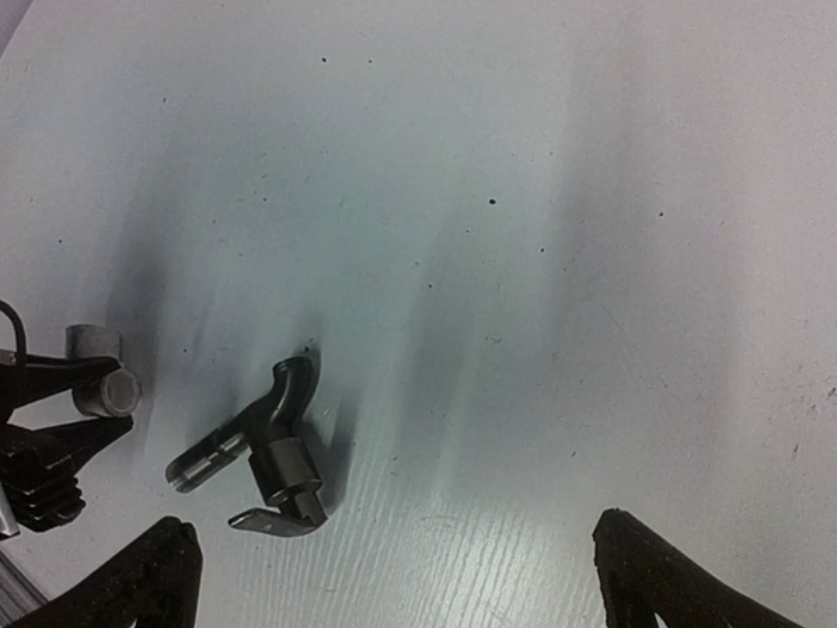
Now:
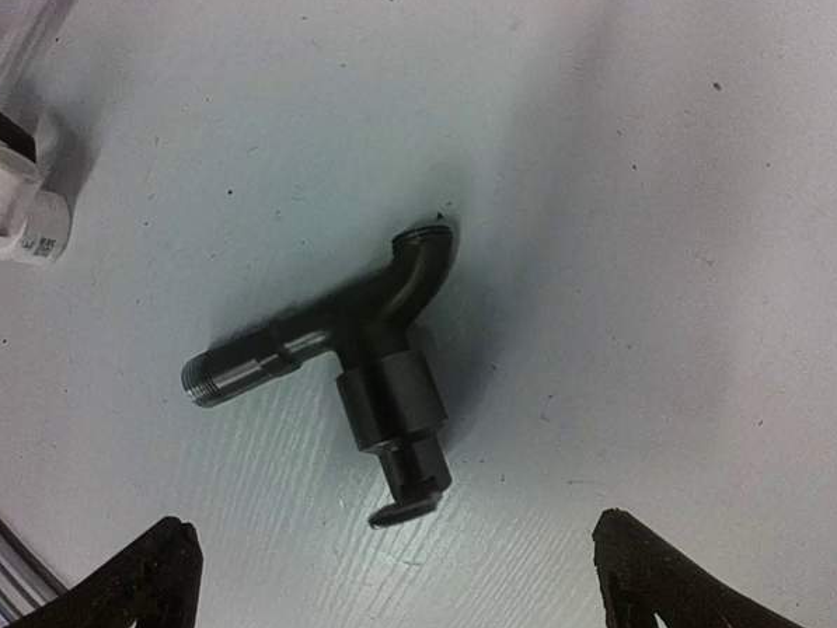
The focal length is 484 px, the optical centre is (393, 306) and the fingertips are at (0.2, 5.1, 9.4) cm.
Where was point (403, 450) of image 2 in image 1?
[290, 500]
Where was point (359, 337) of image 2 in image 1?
[259, 432]
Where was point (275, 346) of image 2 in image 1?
[215, 447]
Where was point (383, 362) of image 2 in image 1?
[270, 446]
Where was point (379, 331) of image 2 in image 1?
[269, 427]
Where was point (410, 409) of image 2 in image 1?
[288, 473]
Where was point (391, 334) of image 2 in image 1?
[279, 428]
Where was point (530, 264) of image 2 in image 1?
[367, 370]
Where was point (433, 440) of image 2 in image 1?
[311, 493]
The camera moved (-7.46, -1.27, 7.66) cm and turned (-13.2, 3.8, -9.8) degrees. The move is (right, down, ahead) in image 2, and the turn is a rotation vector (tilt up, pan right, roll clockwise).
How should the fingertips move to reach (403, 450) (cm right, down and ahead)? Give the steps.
Same point in image 1: (290, 500)
Lens distortion: too large to triangulate
Depth by eye ≈ 13.8 cm
Right of the camera = (x - centre x) × depth / focal length = (403 - 393) × 13.8 / 484 = 0.3 cm
Down from the camera = (y - centre y) × depth / focal length = (450 - 306) × 13.8 / 484 = 4.1 cm
From the fingertips = (right, down, depth) - fingertips = (0.3, 4.1, 13.8) - (0.2, 5.1, 9.4) = (0.1, -1.0, 4.4) cm
If I closed now, would that point be between the fingertips? no
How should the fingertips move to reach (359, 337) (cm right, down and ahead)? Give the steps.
Same point in image 1: (259, 432)
Lens distortion: too large to triangulate
Depth by eye ≈ 14.6 cm
Right of the camera = (x - centre x) × depth / focal length = (359 - 393) × 14.6 / 484 = -1.0 cm
Down from the camera = (y - centre y) × depth / focal length = (337 - 306) × 14.6 / 484 = 0.9 cm
From the fingertips = (right, down, depth) - fingertips = (-1.0, 0.9, 14.6) - (0.2, 5.1, 9.4) = (-1.2, -4.2, 5.2) cm
If I closed now, would that point be between the fingertips? no
